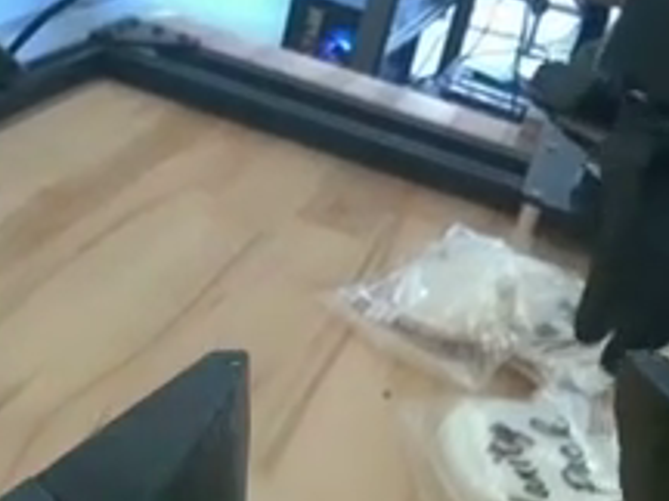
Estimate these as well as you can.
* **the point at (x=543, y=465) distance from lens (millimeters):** 376
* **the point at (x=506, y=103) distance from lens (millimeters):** 2580
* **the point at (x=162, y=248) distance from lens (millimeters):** 507
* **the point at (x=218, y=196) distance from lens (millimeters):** 571
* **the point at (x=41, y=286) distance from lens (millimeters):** 451
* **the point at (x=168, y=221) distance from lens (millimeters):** 531
